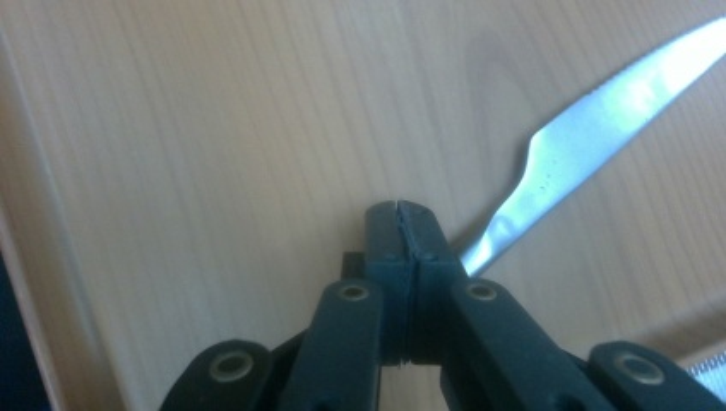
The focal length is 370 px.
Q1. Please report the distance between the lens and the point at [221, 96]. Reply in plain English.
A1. Looks like 117 mm.

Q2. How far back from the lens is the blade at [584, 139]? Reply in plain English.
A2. 129 mm, roughly.

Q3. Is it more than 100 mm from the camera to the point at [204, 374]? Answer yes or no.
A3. No

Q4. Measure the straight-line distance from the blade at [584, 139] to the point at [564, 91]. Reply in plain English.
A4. Looks like 18 mm.

